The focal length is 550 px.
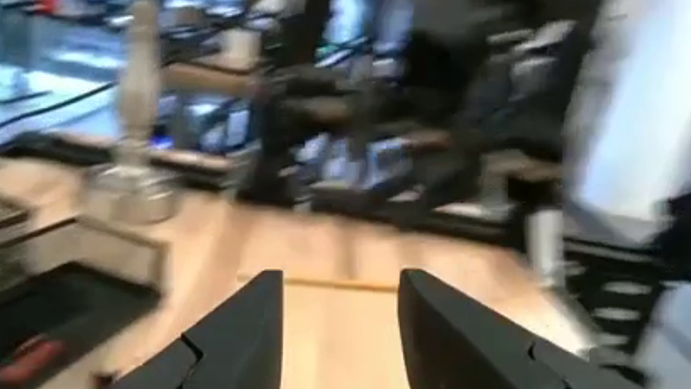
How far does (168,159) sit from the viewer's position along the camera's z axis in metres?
0.83

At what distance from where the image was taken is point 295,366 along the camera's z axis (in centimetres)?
43.5

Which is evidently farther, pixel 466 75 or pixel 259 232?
pixel 259 232

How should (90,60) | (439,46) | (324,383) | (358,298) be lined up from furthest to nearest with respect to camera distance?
1. (90,60)
2. (358,298)
3. (324,383)
4. (439,46)

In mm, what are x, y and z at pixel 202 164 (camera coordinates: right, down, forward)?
(-226, -46, 845)

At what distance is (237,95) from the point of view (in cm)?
209.3

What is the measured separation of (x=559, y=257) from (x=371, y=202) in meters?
0.29

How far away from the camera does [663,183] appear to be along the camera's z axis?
14.675ft

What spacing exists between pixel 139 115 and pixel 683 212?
760 millimetres

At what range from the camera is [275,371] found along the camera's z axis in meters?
0.09

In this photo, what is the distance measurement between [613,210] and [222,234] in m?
4.56

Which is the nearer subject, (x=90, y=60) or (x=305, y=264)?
(x=305, y=264)

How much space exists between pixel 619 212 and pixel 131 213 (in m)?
4.66

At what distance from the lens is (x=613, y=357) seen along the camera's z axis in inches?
21.83

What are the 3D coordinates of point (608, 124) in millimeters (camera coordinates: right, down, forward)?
(2058, -551, 4509)

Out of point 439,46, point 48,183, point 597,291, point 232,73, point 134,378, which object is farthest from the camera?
point 232,73

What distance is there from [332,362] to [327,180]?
388mm

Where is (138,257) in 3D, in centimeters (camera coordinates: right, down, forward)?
(-18.4, 5.6, 47.1)

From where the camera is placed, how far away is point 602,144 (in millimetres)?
4545

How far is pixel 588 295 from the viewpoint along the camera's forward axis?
0.85 m

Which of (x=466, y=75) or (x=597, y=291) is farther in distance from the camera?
(x=597, y=291)

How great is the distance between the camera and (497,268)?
29.27 inches

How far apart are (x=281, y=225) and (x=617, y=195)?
14.623ft
